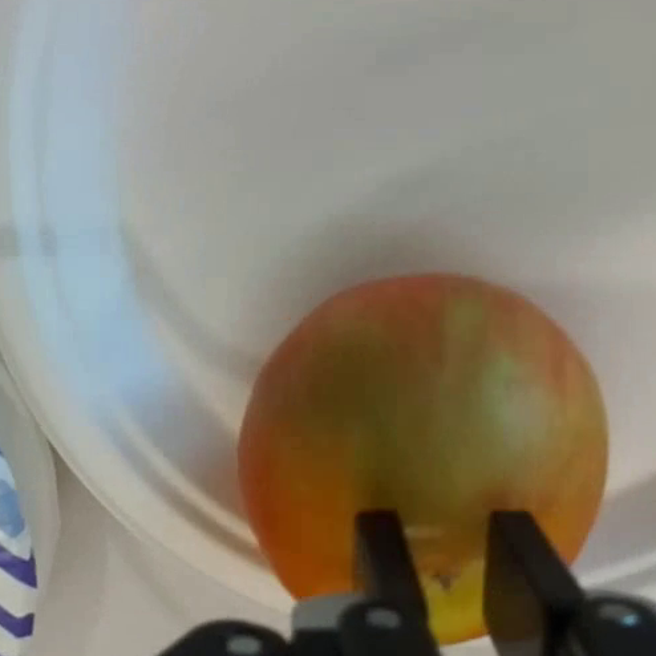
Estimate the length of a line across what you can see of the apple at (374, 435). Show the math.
True size: about 7.0 cm
Endpoints: (252, 397), (599, 505)
Size in the image = sqrt((599 - 252)^2 + (505 - 397)^2) = 363 px
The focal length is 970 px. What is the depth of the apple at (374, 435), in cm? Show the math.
Depth = focal length * true size / size in the image = 970 * 7.0 / 363 = 18.7 cm
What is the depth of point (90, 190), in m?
0.206
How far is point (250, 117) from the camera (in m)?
0.204
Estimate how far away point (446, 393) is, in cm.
17.3
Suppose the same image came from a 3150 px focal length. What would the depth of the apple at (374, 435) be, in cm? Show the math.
Depth = focal length * true size / size in the image = 3150 * 7.0 / 363 = 60.7 cm
